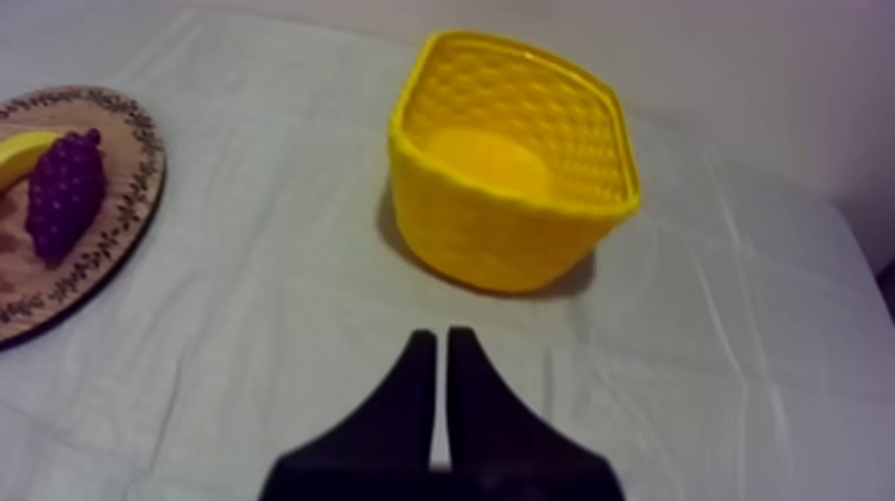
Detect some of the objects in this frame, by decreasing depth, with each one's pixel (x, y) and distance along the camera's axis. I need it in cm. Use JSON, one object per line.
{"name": "yellow basket", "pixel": [510, 161], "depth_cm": 50.1}
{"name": "purple grape bunch", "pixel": [68, 183], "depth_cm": 29.7}
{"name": "round wooden plate", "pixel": [35, 296], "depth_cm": 27.2}

